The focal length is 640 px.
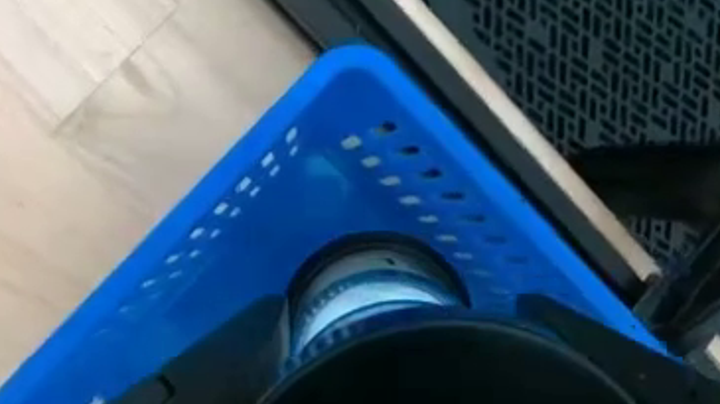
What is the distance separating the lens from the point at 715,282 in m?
0.167

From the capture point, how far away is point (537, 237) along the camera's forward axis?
0.419ft

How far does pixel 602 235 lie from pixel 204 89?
0.118 meters

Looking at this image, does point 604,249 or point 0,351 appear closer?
point 0,351

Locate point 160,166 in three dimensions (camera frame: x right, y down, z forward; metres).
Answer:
(-0.053, -0.009, 0.169)

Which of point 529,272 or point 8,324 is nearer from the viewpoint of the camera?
point 529,272

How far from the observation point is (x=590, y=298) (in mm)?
131

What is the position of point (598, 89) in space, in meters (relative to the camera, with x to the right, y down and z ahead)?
(0.176, -0.083, 0.480)

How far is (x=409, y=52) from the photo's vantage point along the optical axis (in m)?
0.165

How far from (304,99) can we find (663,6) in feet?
1.508

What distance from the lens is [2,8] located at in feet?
0.519

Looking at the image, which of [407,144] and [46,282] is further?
[46,282]

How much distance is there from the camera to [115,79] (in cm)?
16.5

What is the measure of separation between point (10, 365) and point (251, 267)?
0.225 feet

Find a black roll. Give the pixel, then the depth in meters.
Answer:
(434,387), 0.063 meters

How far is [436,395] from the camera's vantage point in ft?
0.206

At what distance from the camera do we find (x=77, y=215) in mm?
165

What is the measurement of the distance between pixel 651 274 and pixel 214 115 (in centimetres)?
13.1
